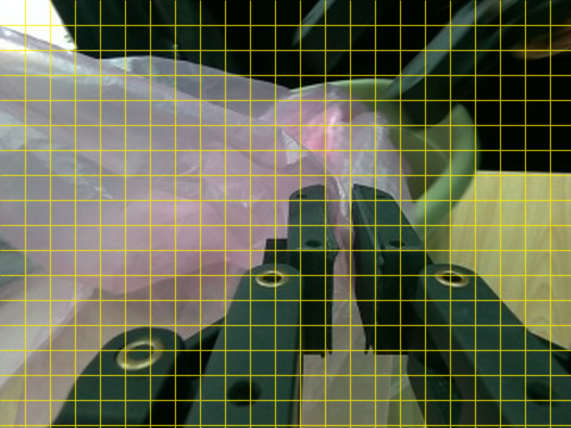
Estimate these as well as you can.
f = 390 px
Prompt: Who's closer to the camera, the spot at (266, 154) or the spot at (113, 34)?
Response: the spot at (266, 154)

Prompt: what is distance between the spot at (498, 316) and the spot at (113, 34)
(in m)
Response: about 2.491 m

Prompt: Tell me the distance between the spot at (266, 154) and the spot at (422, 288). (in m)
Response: about 0.086 m

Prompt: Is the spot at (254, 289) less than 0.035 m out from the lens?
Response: no

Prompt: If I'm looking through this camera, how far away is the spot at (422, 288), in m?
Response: about 0.070 m

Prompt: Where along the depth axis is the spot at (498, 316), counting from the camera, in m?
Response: about 0.060 m

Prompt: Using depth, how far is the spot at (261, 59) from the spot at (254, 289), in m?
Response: about 1.481 m

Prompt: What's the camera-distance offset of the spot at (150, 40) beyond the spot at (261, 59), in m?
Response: about 0.734 m

